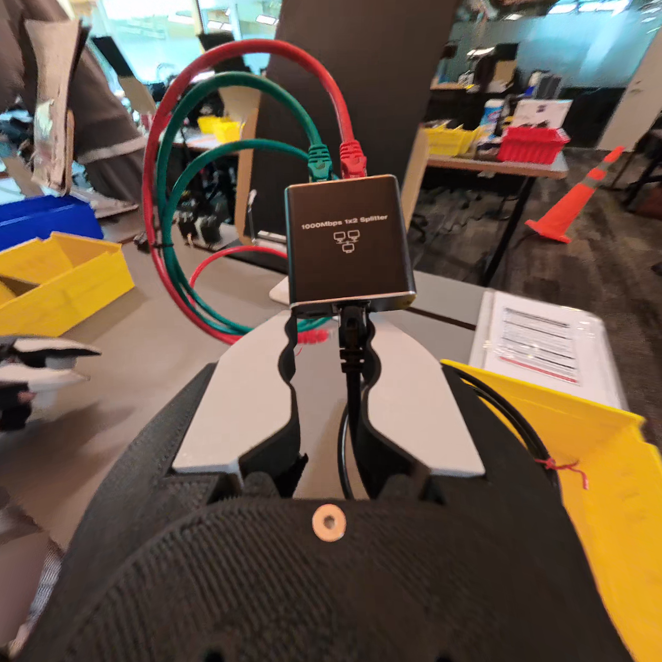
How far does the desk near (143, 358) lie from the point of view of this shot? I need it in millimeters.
502 millimeters
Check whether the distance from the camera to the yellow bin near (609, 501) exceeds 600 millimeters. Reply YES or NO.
NO
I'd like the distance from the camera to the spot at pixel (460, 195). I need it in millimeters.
3438 millimeters
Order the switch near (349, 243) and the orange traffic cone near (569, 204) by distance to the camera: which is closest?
the switch
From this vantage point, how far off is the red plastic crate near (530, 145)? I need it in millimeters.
1344 millimeters
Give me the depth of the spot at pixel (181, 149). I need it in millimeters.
2255 millimeters
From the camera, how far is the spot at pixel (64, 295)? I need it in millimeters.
530 millimeters
